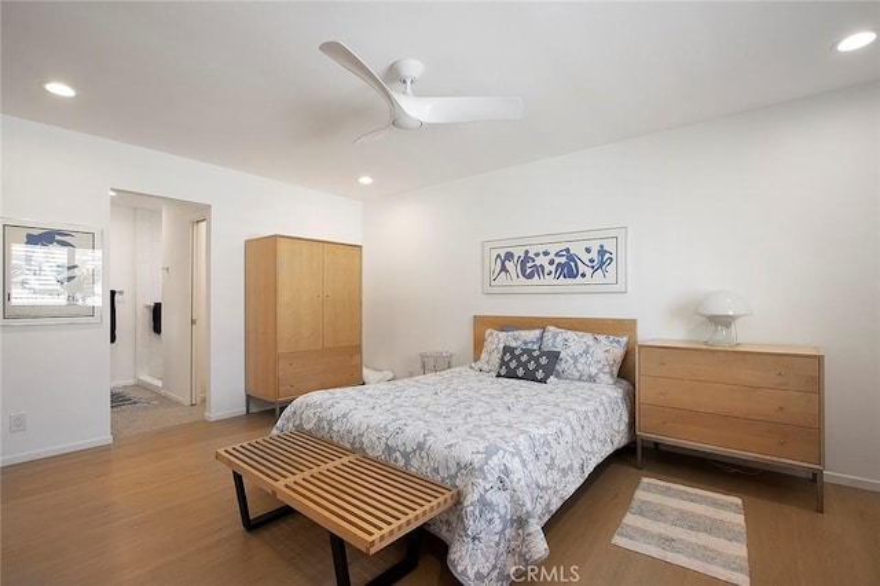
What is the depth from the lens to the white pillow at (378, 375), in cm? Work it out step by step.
Edge pixels: (362, 375), (394, 377)
Physical size parallel to the image plane ≈ 38.0 cm
Apparent size = √((394 - 362)² + (377 - 375)²) = 32 px
Focal length ≈ 410 px
Distance = focal length · physical size / apparent size = 410 · 38.0 / 32 = 486.9 cm
